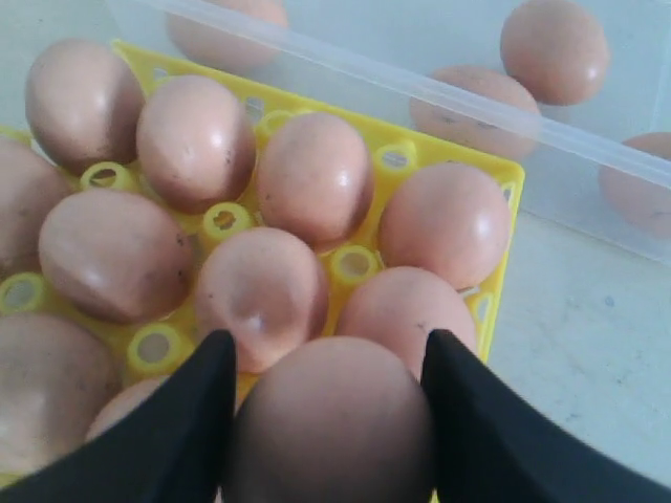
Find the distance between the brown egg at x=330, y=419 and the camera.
approx. 0.089 m
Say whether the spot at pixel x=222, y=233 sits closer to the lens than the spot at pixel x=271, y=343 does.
no
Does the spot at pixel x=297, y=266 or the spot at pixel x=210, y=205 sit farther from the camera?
the spot at pixel x=210, y=205
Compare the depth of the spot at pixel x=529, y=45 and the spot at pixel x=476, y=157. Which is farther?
the spot at pixel x=529, y=45
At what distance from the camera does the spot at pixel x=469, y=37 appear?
approx. 0.298 m
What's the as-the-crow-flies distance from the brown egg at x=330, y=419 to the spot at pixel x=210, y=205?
approx. 0.108 m
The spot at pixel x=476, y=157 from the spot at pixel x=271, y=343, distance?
approx. 0.103 m
